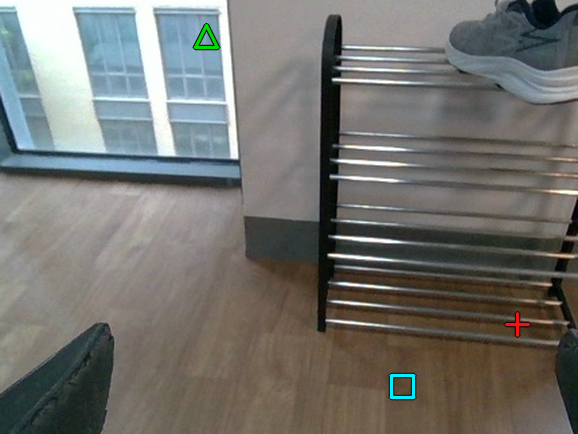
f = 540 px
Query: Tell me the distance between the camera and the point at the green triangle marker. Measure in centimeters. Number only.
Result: 142.7
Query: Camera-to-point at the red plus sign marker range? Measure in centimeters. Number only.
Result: 99.4
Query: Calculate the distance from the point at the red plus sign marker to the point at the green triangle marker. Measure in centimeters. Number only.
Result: 103.5
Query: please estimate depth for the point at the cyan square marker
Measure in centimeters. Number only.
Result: 88.5
